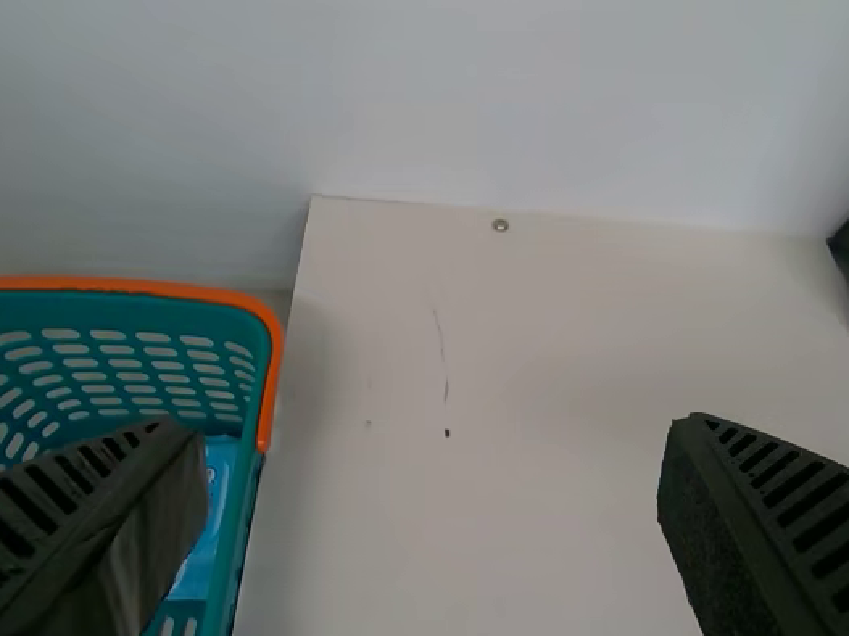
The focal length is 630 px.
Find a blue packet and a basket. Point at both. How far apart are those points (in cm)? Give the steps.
Blue packet: pixel (221, 450), depth ≈ 52.8 cm
Basket: pixel (70, 358), depth ≈ 50.1 cm
Offset across the image ≈ 13.5 cm
Depth offset = 52.8 - 50.1 = 2.7 cm
Total distance = sqrt(offset across the image^2 + depth offset^2) = sqrt(13.5^2 + 2.7^2) = 13.8 cm
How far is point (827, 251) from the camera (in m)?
0.589
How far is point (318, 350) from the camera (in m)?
0.485
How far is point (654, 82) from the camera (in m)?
0.462
